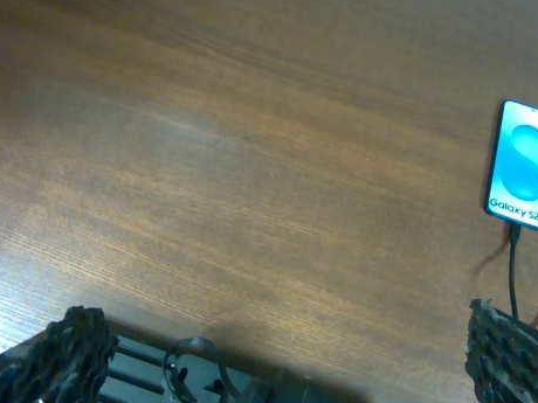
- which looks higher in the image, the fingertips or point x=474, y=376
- the fingertips
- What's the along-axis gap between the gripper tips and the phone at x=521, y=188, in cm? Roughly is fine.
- 32cm
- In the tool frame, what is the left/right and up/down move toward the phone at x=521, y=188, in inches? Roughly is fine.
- 10in to the right / 4in down
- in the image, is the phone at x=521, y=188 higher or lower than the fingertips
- higher
